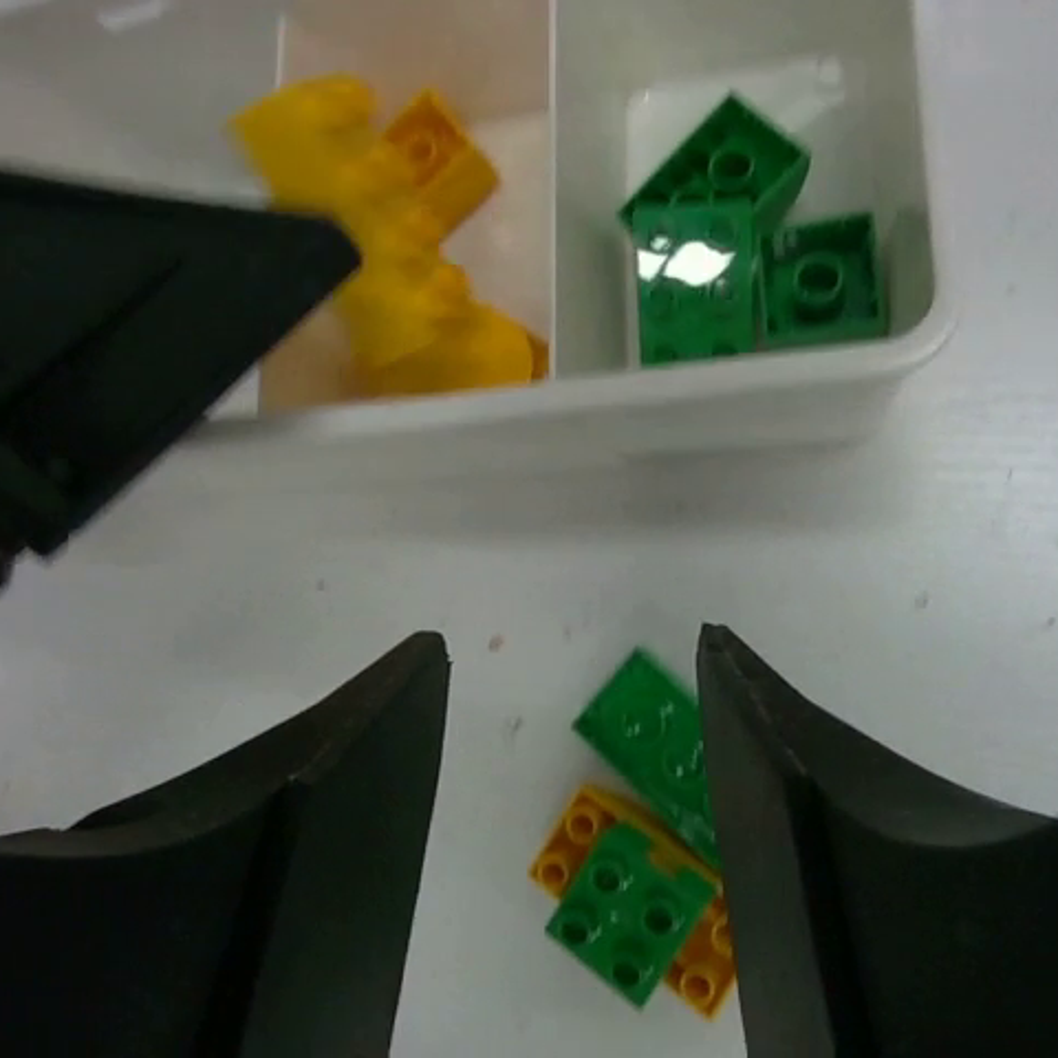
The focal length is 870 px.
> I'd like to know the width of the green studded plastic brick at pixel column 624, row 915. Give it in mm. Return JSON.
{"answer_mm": 31}
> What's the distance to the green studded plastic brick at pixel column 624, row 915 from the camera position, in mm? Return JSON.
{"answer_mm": 224}
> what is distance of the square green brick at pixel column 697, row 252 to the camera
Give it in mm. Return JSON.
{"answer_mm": 233}
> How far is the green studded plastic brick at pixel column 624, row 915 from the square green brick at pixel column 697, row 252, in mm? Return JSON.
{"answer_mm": 175}
